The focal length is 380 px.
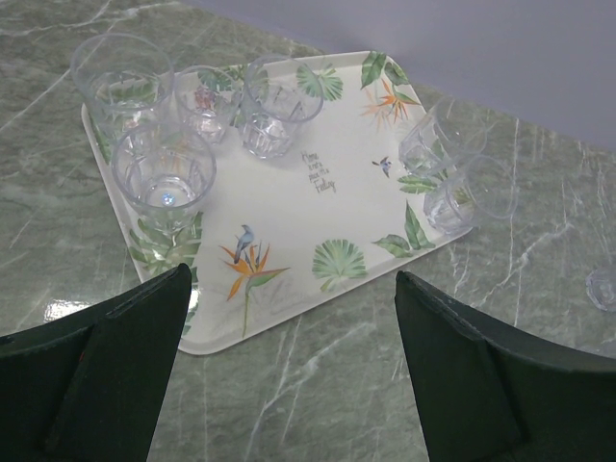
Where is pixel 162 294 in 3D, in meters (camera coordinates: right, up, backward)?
(-0.047, -0.020, -0.122)

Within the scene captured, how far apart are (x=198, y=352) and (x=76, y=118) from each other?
0.906 ft

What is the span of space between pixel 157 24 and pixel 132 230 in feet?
0.903

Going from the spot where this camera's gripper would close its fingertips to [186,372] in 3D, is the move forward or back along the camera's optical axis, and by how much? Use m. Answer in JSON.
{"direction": "forward", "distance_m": 0.207}

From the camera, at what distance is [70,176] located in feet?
1.228

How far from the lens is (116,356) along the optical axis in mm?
93

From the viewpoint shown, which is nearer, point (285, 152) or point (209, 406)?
point (209, 406)

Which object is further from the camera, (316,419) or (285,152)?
(285,152)

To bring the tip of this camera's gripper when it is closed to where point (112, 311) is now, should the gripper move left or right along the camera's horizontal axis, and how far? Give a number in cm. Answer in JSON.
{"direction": "left", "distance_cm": 4.4}

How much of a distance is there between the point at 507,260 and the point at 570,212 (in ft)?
0.655

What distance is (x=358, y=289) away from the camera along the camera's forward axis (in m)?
0.451

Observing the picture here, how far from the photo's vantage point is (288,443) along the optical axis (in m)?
0.369

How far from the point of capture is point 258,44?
51.5 cm

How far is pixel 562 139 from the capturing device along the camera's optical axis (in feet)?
2.329

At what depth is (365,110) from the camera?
1.768ft

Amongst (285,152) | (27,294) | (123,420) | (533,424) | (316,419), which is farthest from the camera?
(285,152)

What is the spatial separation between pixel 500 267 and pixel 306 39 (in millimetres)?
435

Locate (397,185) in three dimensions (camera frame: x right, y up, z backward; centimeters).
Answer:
(12.5, 6.6, -51.5)

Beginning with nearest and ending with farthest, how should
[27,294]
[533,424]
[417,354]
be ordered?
[533,424], [417,354], [27,294]

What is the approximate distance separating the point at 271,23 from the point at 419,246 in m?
0.370

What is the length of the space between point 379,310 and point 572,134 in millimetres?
584

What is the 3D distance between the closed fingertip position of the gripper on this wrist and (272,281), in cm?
26.4

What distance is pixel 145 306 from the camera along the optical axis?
0.359 ft

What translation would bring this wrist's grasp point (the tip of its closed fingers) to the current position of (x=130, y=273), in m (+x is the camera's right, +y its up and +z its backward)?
(-0.166, -0.022, -0.217)

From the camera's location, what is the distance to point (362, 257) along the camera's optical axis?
18.07 inches

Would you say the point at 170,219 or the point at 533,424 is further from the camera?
the point at 170,219

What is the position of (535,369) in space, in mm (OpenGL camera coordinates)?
(35, -21, -57)
